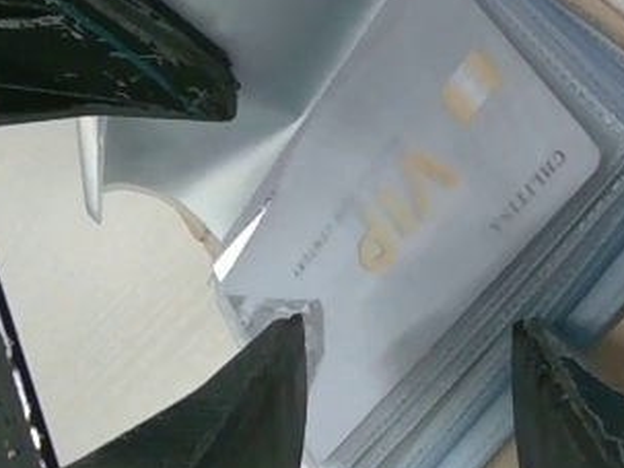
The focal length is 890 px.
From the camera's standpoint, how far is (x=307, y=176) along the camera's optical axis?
181 millimetres

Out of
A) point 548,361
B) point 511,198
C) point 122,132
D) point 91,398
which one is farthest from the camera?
point 91,398

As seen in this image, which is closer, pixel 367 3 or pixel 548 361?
pixel 548 361

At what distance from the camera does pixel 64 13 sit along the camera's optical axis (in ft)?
0.54

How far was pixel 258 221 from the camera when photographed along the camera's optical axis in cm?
19.1

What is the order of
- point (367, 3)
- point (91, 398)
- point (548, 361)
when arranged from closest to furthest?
point (548, 361) → point (367, 3) → point (91, 398)

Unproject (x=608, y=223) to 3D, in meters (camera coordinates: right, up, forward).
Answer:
(0.047, 0.002, 0.137)

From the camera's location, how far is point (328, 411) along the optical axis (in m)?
0.17

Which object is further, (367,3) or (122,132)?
(122,132)

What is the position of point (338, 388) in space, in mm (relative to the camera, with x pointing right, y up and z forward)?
(6, -30, 173)

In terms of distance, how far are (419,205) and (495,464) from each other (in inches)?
1.94

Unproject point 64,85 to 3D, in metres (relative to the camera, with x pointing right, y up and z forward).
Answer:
(-0.047, 0.029, 0.179)

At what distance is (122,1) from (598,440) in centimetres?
11.5

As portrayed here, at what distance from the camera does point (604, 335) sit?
0.468 feet

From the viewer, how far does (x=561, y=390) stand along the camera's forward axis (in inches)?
4.11

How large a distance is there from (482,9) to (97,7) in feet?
0.22

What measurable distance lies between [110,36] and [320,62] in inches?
1.59

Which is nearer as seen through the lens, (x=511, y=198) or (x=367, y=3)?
(x=511, y=198)

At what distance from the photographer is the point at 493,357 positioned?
0.501ft

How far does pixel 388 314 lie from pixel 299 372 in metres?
0.04

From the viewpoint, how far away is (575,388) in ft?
0.34

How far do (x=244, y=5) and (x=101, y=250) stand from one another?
4.32 inches

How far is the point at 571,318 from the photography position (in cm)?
14.5
